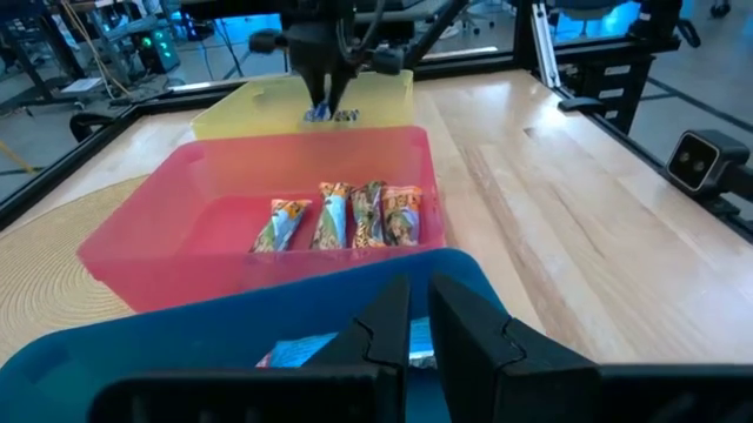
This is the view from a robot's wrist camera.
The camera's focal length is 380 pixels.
Measured from the fingertips, the red tray located at <165, 225> is 299 mm away.
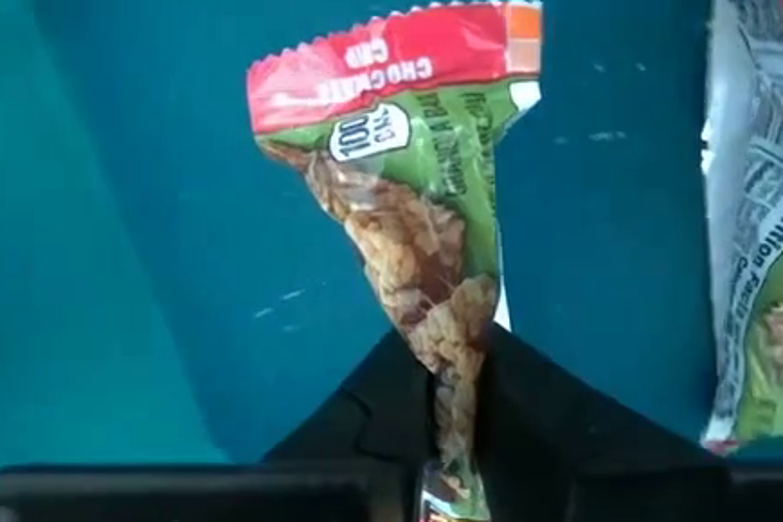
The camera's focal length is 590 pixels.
Measured from the fingertips, the red-green bar located at <416, 225> is 34 mm away.
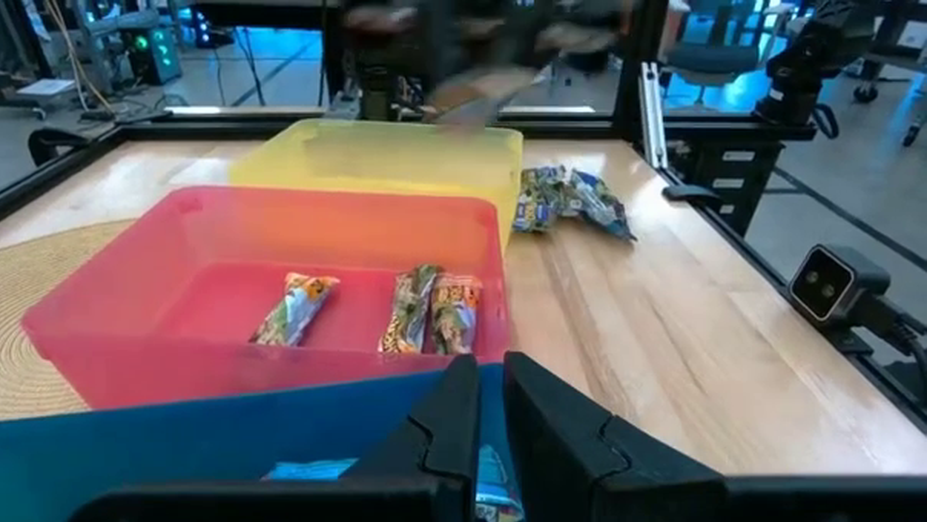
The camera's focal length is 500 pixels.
Measured from the fingertips, the red tray located at <428, 307> is 239 mm away.
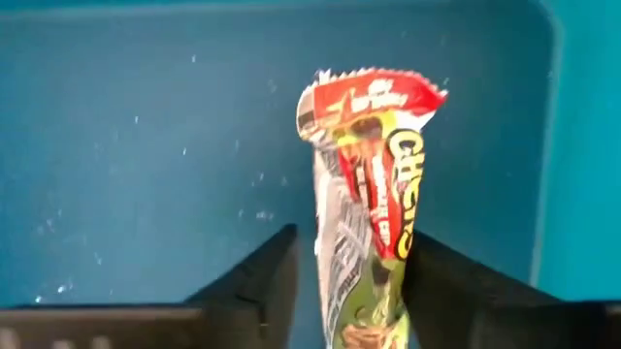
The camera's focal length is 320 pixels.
Measured from the fingertips, the reddish-green granola bar located at <374, 184> is 35 mm away.
